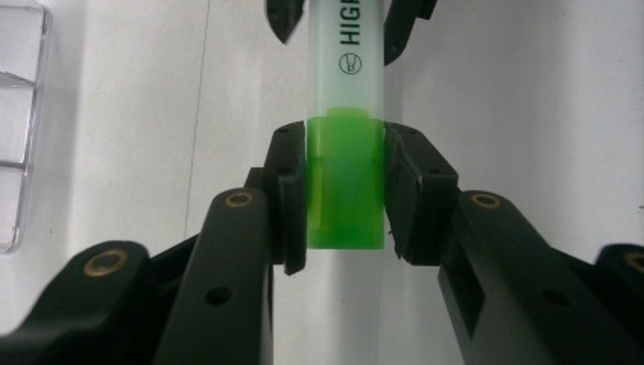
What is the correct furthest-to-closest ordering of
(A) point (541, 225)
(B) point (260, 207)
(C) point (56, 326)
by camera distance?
(A) point (541, 225)
(B) point (260, 207)
(C) point (56, 326)

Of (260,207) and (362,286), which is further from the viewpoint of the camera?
(362,286)

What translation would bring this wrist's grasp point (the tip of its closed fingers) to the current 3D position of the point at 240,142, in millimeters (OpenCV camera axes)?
(-43, -15, 48)

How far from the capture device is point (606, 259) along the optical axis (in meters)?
0.06

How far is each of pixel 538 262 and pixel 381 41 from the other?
69 millimetres

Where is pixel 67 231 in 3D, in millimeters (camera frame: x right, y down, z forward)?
(-126, 24, 161)

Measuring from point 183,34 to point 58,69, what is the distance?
68mm

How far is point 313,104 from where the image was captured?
0.300ft

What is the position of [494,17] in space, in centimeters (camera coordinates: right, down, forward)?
(7.9, -7.6, 15.0)

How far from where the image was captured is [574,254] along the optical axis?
0.459 feet

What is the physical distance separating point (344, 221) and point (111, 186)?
0.427 ft

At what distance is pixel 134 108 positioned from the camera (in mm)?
162

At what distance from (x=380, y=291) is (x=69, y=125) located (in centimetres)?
17.3

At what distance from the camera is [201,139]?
0.518 feet

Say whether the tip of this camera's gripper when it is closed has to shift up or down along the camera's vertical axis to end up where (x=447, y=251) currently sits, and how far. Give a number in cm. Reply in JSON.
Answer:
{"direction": "down", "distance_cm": 2.2}

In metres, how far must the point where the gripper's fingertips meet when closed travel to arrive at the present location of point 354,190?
0.02

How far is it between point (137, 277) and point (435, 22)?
0.512 ft

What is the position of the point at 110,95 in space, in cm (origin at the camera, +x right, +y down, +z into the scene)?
(-10.6, -4.4, 16.4)

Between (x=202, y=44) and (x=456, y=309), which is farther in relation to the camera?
(x=202, y=44)

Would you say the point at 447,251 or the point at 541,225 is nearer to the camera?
the point at 447,251

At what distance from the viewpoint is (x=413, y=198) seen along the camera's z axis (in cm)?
8.0

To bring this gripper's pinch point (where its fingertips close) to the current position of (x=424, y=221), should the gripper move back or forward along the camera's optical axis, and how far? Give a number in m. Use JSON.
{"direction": "back", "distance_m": 0.026}

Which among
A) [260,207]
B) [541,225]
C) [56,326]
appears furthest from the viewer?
[541,225]

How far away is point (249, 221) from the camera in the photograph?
0.232 ft

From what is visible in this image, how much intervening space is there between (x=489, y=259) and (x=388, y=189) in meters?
0.04

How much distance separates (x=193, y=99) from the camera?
0.16 metres

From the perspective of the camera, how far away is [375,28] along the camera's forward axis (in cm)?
9.5
